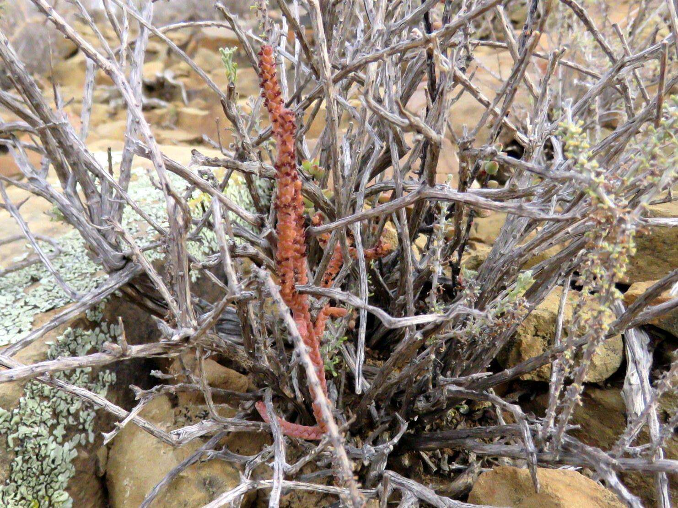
The longest visible dimension of the succulent stem segment @ [297, 243] is 0.17 m.
